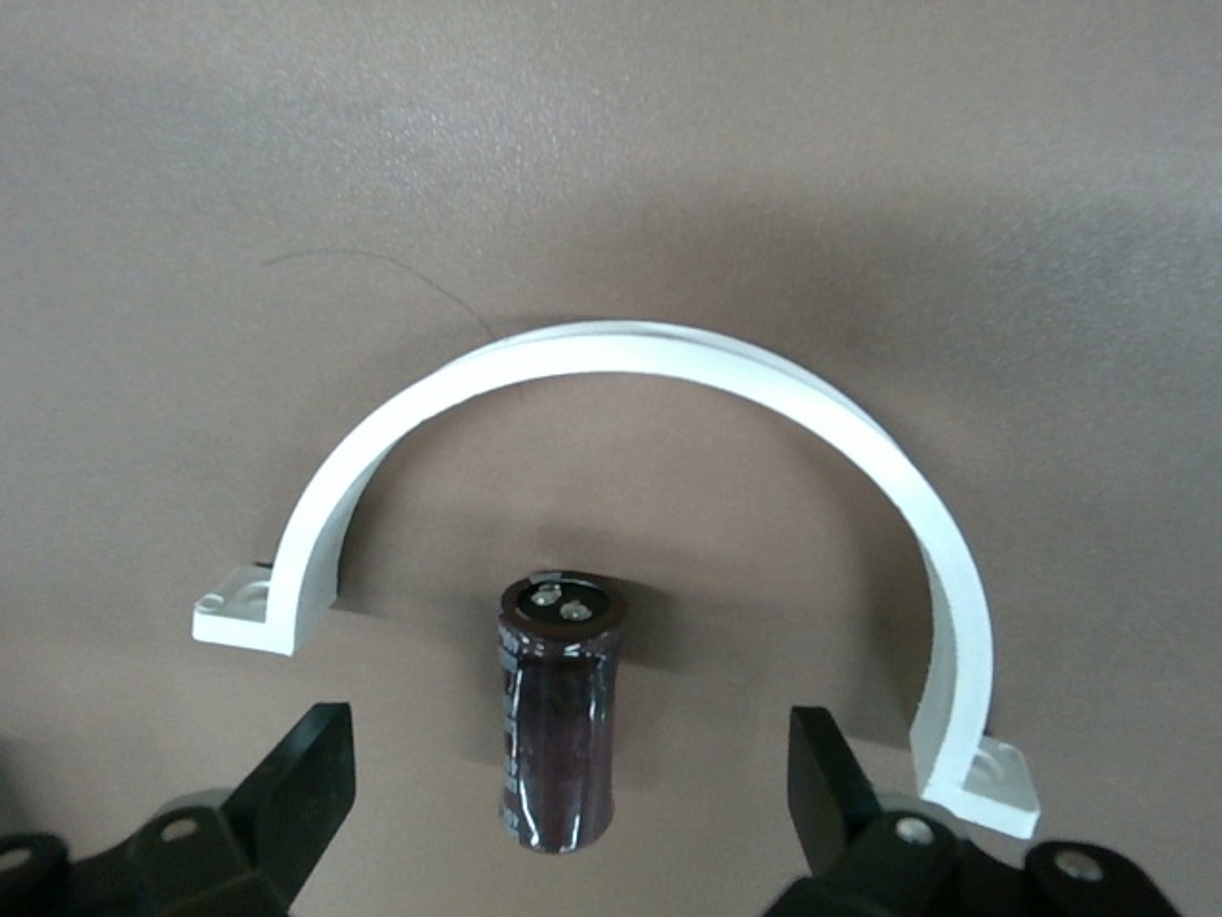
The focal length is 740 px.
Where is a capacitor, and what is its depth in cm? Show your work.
Location: (560, 709)
Endpoints: (562, 572), (562, 853)
Size in pixels = 853 - 572 = 281 px
True size ≈ 6.7 cm
Distance from the camera = focal length · true size / size in pixels = 740 · 6.7 / 281 = 17.6 cm
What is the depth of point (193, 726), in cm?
21.2
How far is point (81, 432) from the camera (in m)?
0.18
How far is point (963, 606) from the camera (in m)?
0.15
